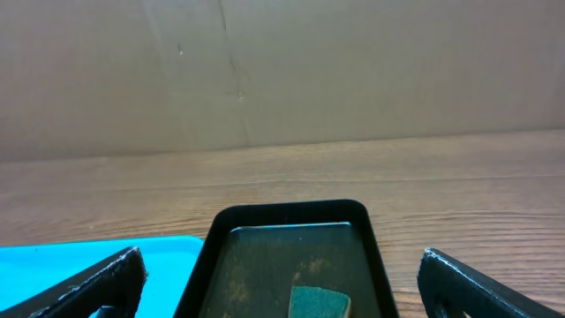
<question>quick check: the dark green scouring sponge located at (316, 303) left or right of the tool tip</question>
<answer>Right.</answer>
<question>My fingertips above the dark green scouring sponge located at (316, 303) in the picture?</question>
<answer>Yes.</answer>
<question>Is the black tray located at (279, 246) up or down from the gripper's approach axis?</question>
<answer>Down.</answer>
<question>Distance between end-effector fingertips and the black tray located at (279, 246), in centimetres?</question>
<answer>26.9 cm.</answer>
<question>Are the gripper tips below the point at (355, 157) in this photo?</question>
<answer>Yes.</answer>
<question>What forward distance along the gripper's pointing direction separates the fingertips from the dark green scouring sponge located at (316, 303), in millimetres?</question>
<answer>102 mm.</answer>
